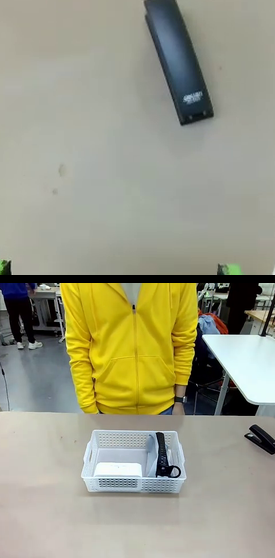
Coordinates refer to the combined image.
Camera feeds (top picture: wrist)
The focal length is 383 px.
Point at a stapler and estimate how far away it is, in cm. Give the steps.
Pixel: (178, 55)
Endpoints: (160, 63), (194, 52)
Size in pixels = sqrt((194 - 160)**2 + (63 - 52)**2) = 36 px
True size ~ 3.0 cm
Distance from the camera = focal length * true size / size in pixels = 383 * 3.0 / 36 = 31.9 cm
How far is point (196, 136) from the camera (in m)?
0.34
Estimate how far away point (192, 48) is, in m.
0.31
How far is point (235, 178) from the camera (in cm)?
33.3
